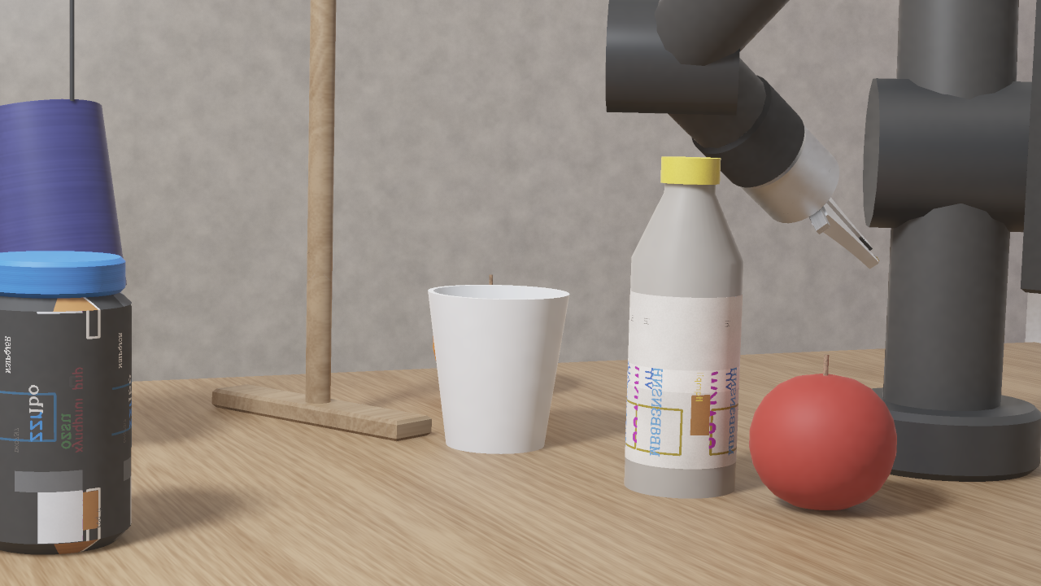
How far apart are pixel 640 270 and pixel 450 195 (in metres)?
3.301

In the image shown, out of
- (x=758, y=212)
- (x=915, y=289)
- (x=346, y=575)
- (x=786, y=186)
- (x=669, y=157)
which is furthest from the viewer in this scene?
(x=758, y=212)

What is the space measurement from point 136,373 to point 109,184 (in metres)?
3.181

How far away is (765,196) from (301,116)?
113.18 inches

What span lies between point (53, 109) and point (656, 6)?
0.456m

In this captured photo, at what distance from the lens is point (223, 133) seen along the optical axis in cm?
399.2

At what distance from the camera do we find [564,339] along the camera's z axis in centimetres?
425.6

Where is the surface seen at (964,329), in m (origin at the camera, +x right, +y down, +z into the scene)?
(0.240, 0.020, 0.925)

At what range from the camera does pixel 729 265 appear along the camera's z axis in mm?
851

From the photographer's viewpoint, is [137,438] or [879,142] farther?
[137,438]

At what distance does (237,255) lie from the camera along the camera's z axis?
4030 mm

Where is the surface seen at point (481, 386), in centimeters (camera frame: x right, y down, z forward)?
(-2.2, 5.2, 94.8)

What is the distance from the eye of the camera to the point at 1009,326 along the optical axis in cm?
456.7

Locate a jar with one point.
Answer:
(64,401)

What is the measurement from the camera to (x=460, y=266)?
4.170m

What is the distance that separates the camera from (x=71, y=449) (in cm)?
71.1

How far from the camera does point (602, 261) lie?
4.260 metres

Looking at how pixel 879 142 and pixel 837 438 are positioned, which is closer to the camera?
pixel 837 438
